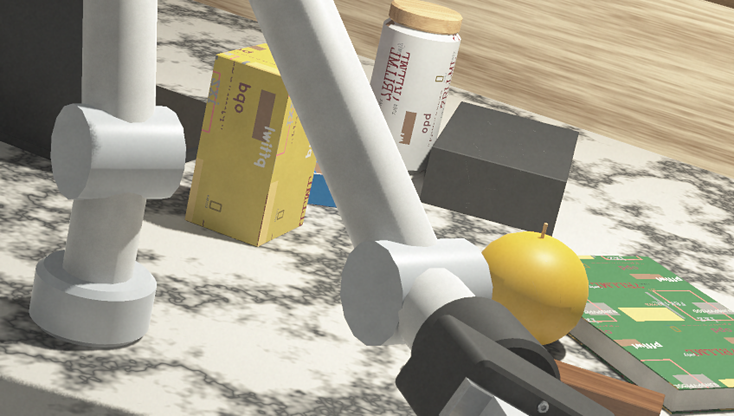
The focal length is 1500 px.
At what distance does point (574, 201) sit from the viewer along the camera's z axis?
4.437 feet

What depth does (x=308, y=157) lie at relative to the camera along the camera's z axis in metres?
1.098

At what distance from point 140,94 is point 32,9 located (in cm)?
31.2

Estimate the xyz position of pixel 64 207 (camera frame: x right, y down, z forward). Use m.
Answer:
(-0.214, 0.000, 1.057)

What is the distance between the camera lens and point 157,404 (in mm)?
806

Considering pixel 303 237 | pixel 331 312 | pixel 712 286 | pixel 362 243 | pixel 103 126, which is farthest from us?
pixel 712 286

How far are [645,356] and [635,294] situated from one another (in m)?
0.119

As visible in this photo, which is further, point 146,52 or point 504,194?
point 504,194

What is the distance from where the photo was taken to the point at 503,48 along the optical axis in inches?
65.00

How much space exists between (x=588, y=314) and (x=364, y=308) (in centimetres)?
31.2

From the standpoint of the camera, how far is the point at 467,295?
0.720m

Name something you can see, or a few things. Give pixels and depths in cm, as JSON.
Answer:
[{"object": "jar", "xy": [415, 74], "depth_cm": 128.1}]

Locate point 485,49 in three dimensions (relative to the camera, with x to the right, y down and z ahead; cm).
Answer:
(13.1, -17.5, 166.1)

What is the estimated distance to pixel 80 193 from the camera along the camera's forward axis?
82.4 centimetres

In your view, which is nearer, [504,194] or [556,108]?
[504,194]

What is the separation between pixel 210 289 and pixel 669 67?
756 mm

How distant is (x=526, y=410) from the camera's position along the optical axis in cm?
60.8

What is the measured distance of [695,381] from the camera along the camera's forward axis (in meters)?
0.956
